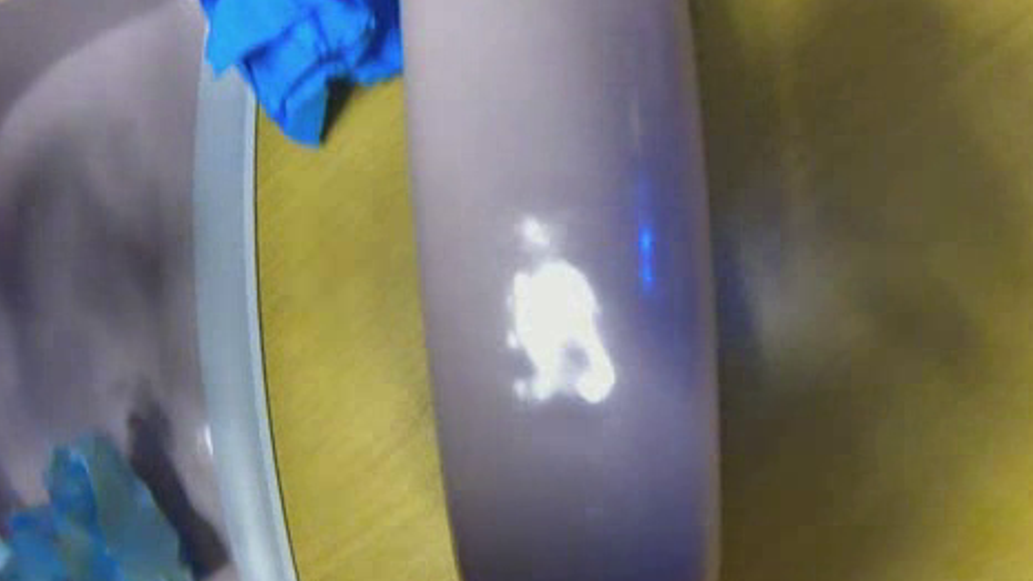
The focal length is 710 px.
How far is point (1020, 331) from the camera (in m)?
0.12
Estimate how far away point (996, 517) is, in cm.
13.1
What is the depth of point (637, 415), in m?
0.08
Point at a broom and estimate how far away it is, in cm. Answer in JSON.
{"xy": [561, 229], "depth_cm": 7.3}
